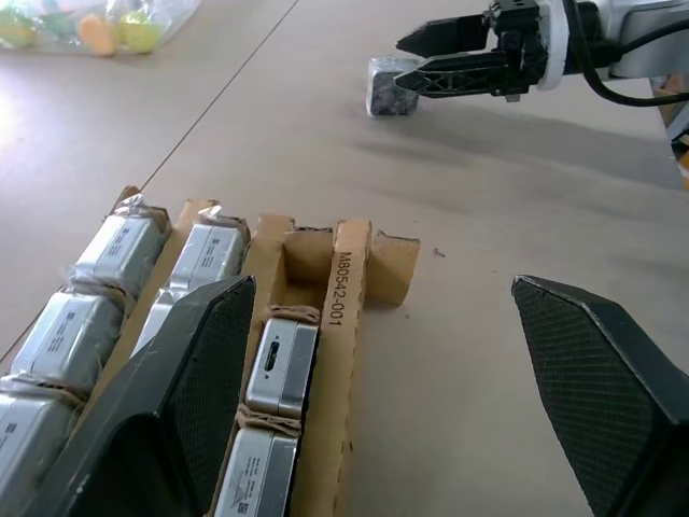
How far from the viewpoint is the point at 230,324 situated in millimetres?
88

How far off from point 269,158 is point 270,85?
0.099 m

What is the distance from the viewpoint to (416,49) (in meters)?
0.347

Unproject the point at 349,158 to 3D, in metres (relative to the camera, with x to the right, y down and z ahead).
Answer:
(0.004, -0.077, 0.322)

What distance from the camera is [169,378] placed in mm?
61

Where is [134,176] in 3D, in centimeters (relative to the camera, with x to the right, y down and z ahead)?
(-14.6, -5.9, 29.5)

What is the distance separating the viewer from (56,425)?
15.6 cm

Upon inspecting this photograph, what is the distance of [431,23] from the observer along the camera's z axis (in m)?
0.334

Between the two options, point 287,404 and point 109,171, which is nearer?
point 287,404

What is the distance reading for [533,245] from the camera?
27.6 centimetres

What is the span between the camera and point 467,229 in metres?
0.282

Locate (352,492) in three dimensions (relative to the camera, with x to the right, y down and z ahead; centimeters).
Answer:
(0.4, 9.8, 17.9)

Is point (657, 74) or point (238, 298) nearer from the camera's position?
point (238, 298)

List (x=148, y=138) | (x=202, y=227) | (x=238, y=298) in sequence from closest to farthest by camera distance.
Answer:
(x=238, y=298)
(x=202, y=227)
(x=148, y=138)

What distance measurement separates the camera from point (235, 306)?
0.298 feet

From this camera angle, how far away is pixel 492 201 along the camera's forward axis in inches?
11.75

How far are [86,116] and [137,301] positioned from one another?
0.216 m

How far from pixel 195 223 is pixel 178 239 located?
0.041 ft

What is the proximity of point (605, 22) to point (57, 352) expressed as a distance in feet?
1.159

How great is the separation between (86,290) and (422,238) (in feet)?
0.617

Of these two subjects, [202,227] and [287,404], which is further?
[202,227]

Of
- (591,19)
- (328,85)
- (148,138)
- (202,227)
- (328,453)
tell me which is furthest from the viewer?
(328,85)

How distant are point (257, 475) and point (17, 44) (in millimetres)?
418
